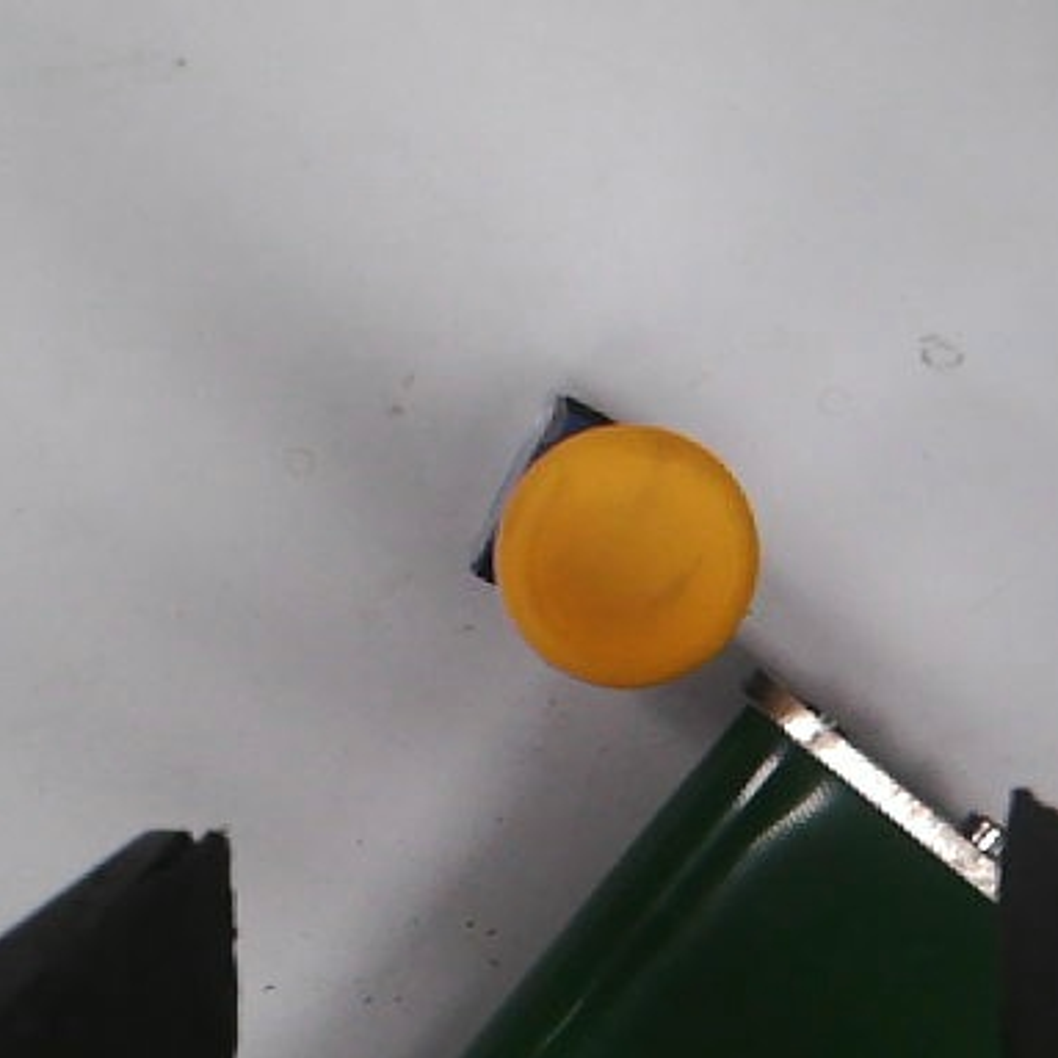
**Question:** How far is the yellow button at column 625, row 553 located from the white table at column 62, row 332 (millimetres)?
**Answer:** 123 millimetres.

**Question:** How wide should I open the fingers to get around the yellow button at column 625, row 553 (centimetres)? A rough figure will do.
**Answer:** 4 centimetres.

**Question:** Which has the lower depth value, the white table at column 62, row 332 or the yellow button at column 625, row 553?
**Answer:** The yellow button.

